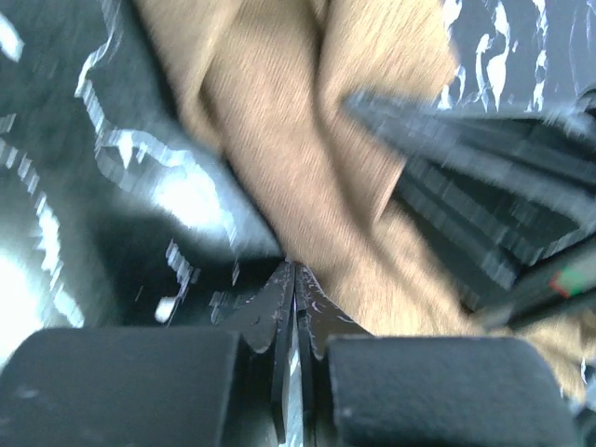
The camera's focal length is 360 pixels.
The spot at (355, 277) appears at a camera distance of 0.151 metres.
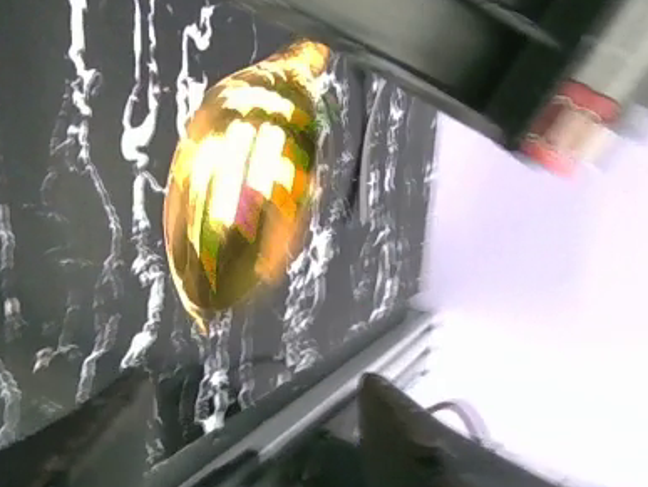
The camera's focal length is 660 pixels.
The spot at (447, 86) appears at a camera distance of 0.164 metres.
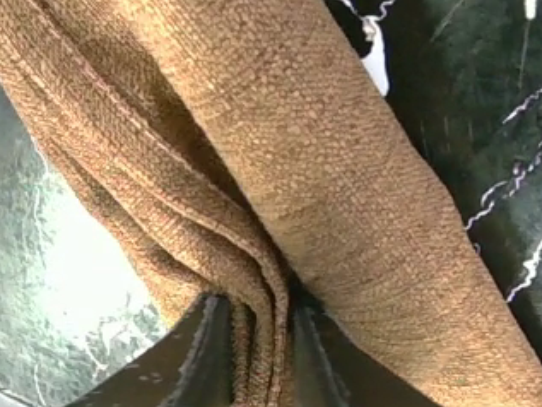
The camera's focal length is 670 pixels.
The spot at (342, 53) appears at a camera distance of 0.115 metres.
